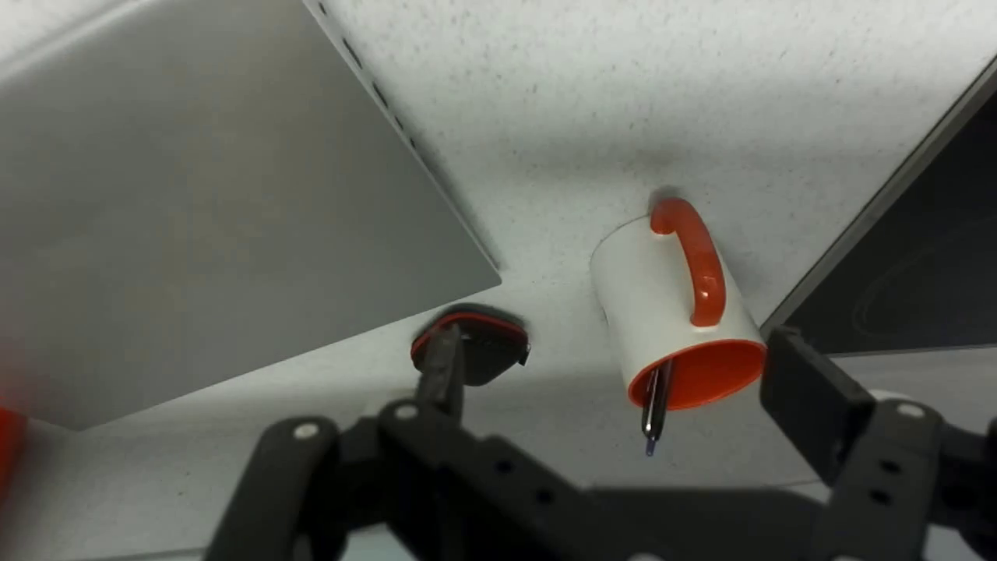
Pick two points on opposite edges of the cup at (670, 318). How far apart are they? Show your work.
Real size: about 12.5 cm
Opposite edges: (624, 225), (712, 401)
Size in pixels = sqrt((712 - 624)^2 + (401 - 225)^2) = 197 px
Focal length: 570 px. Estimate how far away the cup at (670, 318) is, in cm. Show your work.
Depth = focal length * real size / size in pixels = 570 * 12.5 / 197 = 36.2 cm
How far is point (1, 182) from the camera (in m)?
0.252
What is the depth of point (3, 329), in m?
0.331
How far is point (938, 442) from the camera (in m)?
0.107
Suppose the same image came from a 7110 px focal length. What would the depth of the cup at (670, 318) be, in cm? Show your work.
Depth = focal length * real size / size in pixels = 7110 * 12.5 / 197 = 451.1 cm
